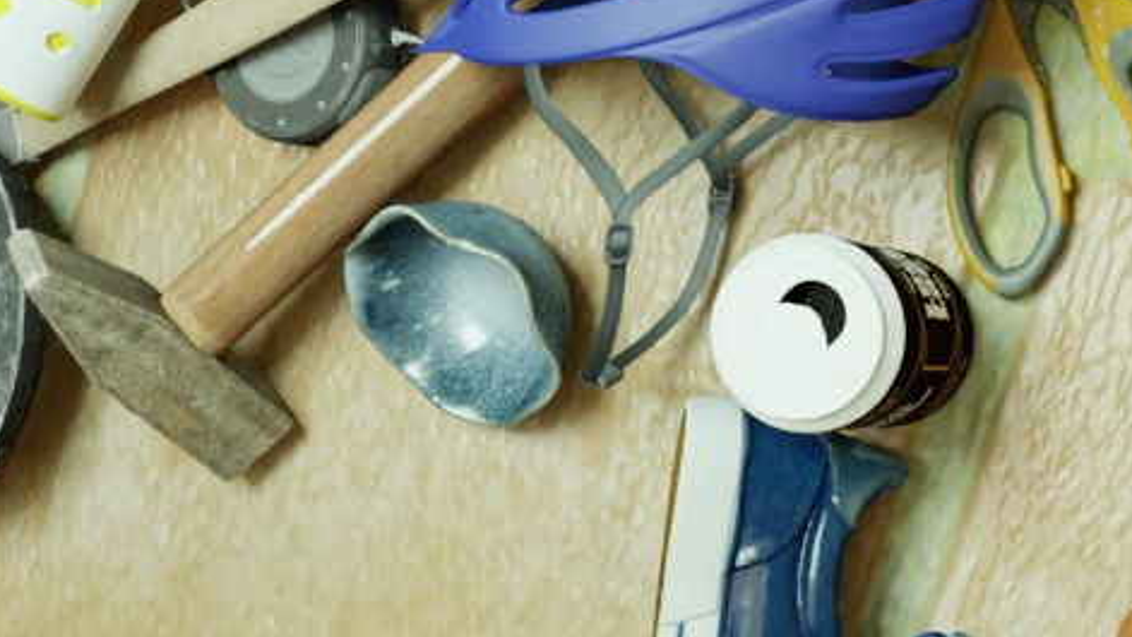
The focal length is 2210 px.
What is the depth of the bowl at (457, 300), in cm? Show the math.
Opposite edges: (348, 304), (572, 304)
True span ≈ 9.5 cm
Span in pixels = 572 - 348 = 224 px
Depth = focal length * true span / span in pixels = 2210 * 9.5 / 224 = 93.7 cm
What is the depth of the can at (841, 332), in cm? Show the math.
Opposite edges: (708, 332), (974, 332)
True span ≈ 10.0 cm
Span in pixels = 974 - 708 = 266 px
Depth = focal length * true span / span in pixels = 2210 * 10.0 / 266 = 83.1 cm
